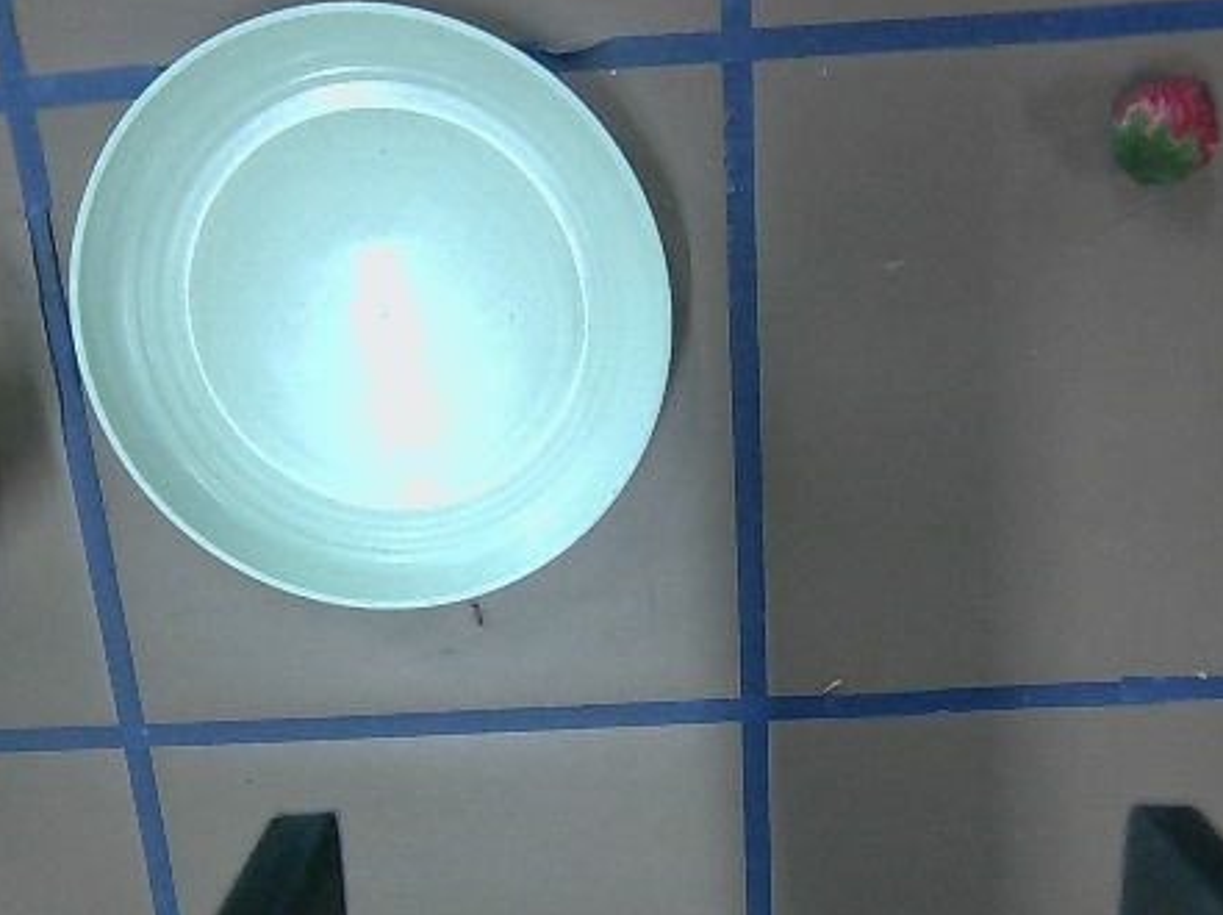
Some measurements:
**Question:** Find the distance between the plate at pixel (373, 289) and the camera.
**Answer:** Close to 43.9 cm.

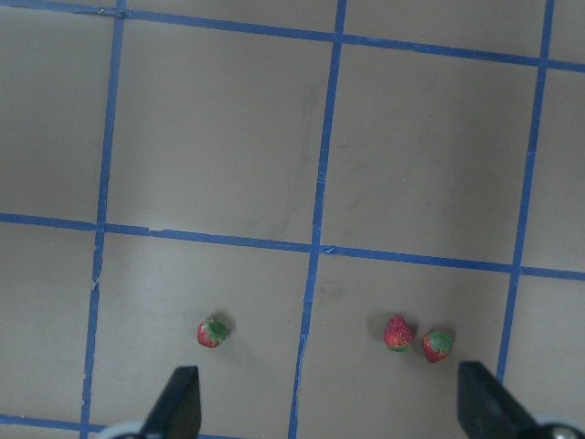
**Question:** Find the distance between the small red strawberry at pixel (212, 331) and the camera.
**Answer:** Close to 46.7 cm.

